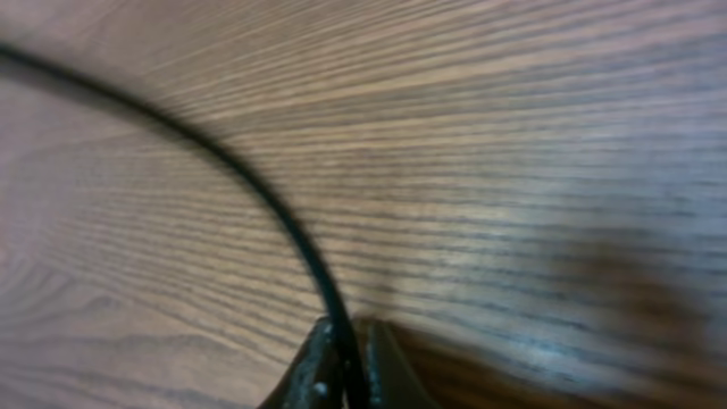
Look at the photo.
<question>what depth is the surface at x=542, y=178 at
In millimeters, please. Reply in plain English.</question>
<answer>Depth: 89 millimetres.</answer>
<question>Which would the camera see as farther away: the surface at x=549, y=75 or the surface at x=26, y=231? Reply in plain English.</question>
<answer>The surface at x=26, y=231, it's more distant.</answer>
<question>As seen in the photo, which lies farther from the camera: the surface at x=303, y=176 or the surface at x=533, y=332? Reply in plain English.</question>
<answer>The surface at x=303, y=176 is further away.</answer>
<question>For this image, determine the depth of the surface at x=479, y=110. In millimeters, please. Reply in plain English.</question>
<answer>About 102 millimetres.</answer>
<question>If I'm looking through this camera, how far away is the surface at x=534, y=252, in millimeters? Reply in plain English.</question>
<answer>I'd say 85 millimetres.</answer>
<question>How far apart are the surface at x=479, y=110 and the surface at x=533, y=332 in real space, point to point, in millimeters? Reply in plain English.</question>
<answer>Roughly 59 millimetres.</answer>
